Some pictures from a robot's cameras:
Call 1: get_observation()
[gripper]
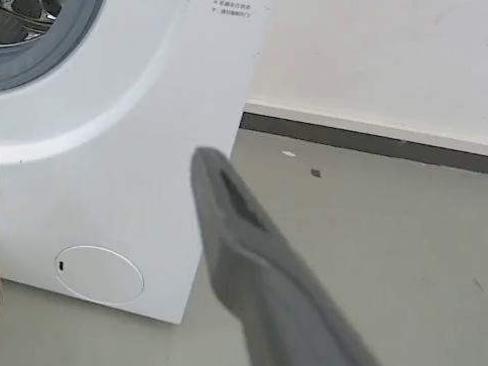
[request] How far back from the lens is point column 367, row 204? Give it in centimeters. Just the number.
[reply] 100
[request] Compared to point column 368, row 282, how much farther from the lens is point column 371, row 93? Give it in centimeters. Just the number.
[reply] 17
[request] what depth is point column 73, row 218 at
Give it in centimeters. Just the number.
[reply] 55
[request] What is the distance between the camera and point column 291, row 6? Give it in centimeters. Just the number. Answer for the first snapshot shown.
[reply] 90
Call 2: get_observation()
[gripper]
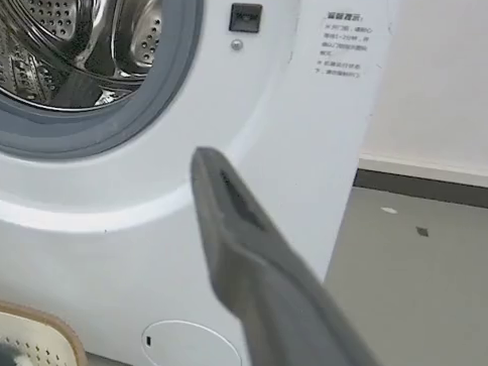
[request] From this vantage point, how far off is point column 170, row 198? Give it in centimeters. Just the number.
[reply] 48
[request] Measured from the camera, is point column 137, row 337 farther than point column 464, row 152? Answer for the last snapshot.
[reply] no
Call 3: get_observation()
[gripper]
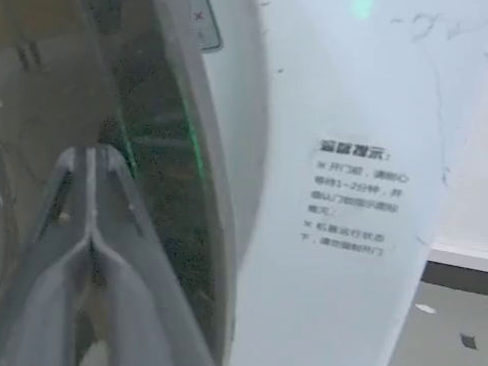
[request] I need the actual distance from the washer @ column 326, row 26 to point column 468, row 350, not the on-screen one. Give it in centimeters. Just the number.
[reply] 72
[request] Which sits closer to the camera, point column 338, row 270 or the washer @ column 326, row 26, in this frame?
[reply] washer @ column 326, row 26
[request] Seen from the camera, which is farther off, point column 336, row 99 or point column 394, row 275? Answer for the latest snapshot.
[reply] point column 394, row 275
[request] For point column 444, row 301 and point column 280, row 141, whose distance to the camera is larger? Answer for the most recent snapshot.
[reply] point column 444, row 301
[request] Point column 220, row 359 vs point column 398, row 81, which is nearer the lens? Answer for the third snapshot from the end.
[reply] point column 220, row 359
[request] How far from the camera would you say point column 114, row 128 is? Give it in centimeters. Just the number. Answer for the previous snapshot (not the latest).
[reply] 45
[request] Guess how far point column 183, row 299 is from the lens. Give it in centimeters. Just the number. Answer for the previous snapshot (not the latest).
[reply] 55
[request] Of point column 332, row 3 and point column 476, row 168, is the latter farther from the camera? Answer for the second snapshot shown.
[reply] yes
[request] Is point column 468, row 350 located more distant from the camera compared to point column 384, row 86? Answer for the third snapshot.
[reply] yes
